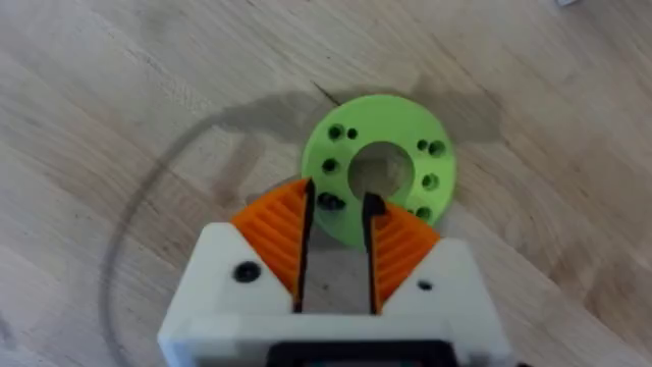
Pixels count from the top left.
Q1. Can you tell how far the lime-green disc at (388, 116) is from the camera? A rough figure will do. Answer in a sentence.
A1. Relative to the camera, the lime-green disc at (388, 116) sits at a depth of 8 in.

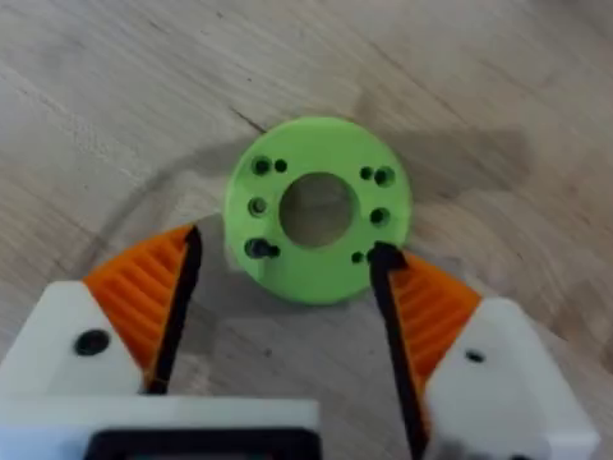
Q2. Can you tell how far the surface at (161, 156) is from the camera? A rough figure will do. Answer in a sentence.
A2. Relative to the camera, the surface at (161, 156) sits at a depth of 9 in.

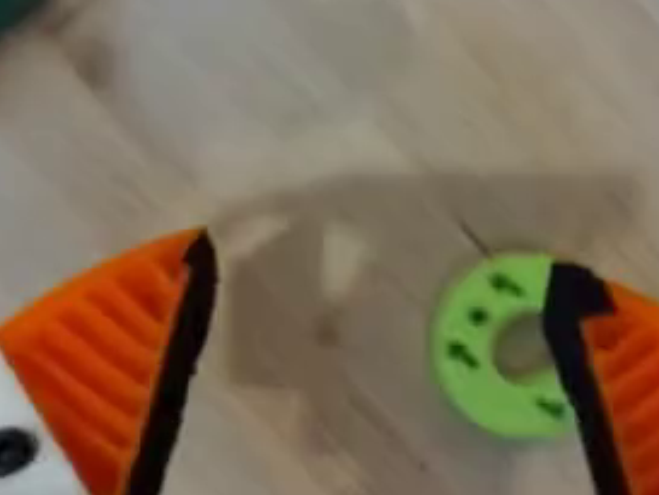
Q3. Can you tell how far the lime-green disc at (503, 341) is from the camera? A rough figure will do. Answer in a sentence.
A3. Relative to the camera, the lime-green disc at (503, 341) sits at a depth of 17 in.

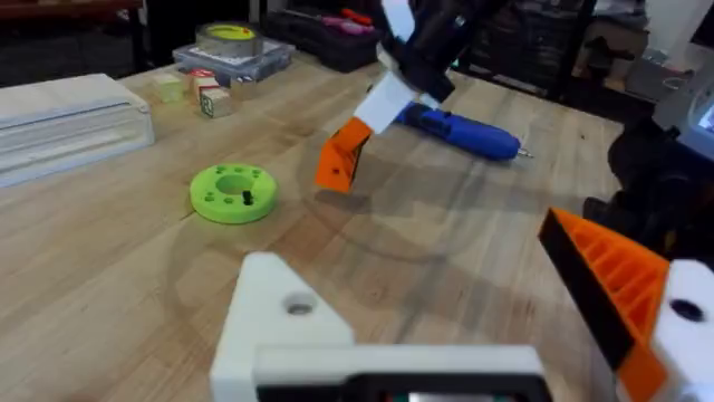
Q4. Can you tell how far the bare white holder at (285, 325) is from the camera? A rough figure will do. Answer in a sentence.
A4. Relative to the camera, the bare white holder at (285, 325) sits at a depth of 5 in.

